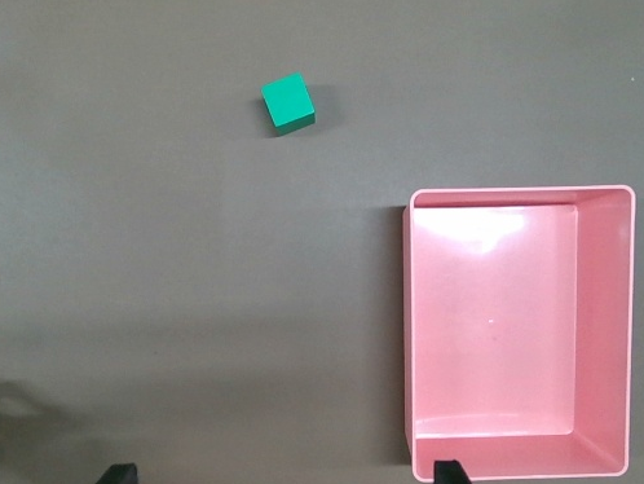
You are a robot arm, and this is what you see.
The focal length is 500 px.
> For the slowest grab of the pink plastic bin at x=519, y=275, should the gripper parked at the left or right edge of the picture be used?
left
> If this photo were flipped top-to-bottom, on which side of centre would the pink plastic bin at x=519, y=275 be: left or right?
right
